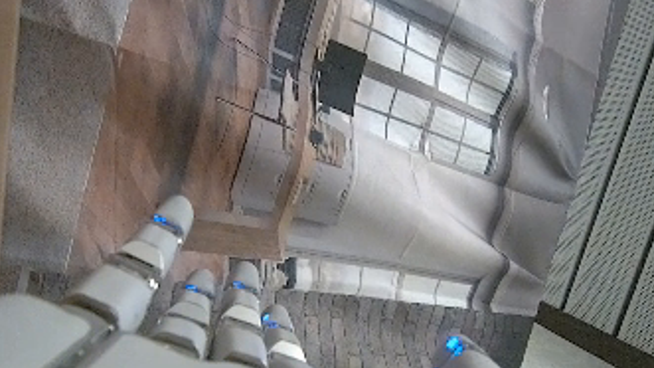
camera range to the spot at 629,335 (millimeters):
1298
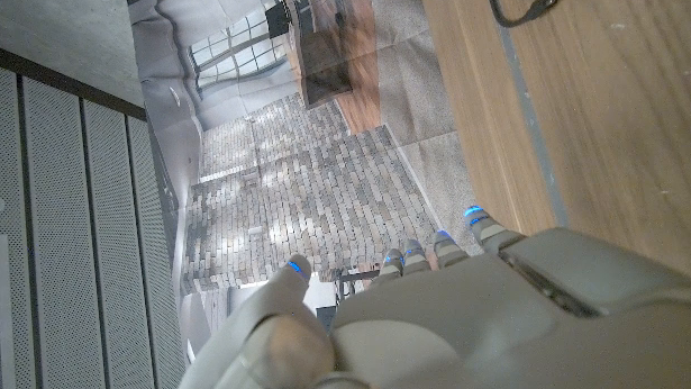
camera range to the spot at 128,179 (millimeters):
1386
